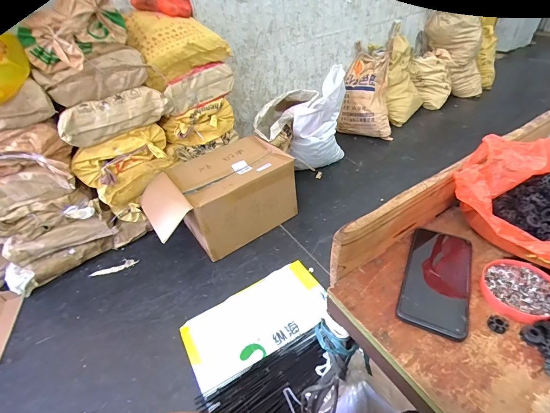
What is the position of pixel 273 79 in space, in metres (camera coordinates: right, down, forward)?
(-0.007, -0.844, 1.979)

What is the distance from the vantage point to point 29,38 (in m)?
1.015

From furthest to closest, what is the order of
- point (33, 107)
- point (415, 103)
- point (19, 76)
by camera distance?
point (415, 103), point (33, 107), point (19, 76)

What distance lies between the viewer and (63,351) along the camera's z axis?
1.349m

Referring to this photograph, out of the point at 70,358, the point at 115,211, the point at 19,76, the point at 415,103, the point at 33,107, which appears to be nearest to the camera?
the point at 19,76

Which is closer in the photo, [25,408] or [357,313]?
[357,313]

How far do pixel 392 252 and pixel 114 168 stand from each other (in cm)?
136.2

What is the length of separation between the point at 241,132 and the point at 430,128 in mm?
1445

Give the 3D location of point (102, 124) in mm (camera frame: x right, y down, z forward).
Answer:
(-753, -356, 1306)

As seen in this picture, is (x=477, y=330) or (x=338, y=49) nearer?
(x=477, y=330)

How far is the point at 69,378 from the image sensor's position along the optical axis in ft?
4.004

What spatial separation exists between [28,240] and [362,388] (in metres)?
1.781

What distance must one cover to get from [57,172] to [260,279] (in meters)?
1.058

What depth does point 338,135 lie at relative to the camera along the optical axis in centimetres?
231.2

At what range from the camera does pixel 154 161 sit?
1.503 m

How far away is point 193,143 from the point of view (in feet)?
5.272

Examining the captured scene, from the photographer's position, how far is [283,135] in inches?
68.35

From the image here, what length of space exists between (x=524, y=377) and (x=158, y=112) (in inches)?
56.92

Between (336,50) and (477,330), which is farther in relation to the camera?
(336,50)

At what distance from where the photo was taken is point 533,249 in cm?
33.0

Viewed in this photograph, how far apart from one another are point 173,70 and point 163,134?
30.3 centimetres

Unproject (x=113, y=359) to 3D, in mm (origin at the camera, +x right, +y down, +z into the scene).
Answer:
(-664, 627, 1235)

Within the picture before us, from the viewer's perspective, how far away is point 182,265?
5.237ft
